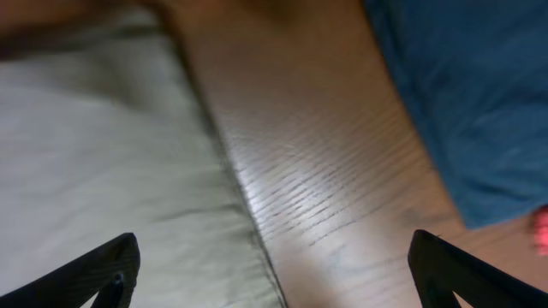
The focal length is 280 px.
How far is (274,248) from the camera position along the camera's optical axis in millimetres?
193

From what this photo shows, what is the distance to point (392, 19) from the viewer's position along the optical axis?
13.7 centimetres

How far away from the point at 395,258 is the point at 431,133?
106 mm

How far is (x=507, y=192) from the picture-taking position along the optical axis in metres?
0.200

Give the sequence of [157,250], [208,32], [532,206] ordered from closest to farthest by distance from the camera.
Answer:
[208,32] < [157,250] < [532,206]

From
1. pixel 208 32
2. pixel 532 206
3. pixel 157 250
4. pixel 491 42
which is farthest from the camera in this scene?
pixel 532 206

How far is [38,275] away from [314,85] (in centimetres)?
20.5

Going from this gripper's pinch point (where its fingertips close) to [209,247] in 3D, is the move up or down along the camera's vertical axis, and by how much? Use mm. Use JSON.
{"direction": "down", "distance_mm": 28}

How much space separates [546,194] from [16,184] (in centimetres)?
34.4

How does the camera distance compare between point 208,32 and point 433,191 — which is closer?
point 208,32

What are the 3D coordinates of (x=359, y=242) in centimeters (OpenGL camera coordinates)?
(6.4, -6.6, -20.3)

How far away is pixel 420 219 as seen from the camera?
0.202 meters

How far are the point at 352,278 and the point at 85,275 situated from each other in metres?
0.198

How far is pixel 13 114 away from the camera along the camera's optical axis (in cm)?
12.9

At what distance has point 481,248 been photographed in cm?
22.6

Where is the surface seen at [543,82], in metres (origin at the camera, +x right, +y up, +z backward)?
(0.163, 0.042, -0.166)

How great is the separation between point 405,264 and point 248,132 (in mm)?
172

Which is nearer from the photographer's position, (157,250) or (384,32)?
(384,32)

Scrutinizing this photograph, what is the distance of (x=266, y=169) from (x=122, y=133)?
0.260 feet

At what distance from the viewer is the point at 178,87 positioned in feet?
0.446

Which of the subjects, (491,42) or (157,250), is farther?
(157,250)

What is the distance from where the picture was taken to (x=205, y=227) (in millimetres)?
175

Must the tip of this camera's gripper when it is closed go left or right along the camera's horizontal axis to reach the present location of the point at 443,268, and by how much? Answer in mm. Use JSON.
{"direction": "right", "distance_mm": 46}

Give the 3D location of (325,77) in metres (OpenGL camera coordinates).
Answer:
(0.028, 0.039, -0.145)

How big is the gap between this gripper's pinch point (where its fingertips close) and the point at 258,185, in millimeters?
75

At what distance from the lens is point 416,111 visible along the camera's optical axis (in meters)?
0.162

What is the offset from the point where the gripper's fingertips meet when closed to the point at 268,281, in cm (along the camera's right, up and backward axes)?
(-0.2, -6.0, -11.1)
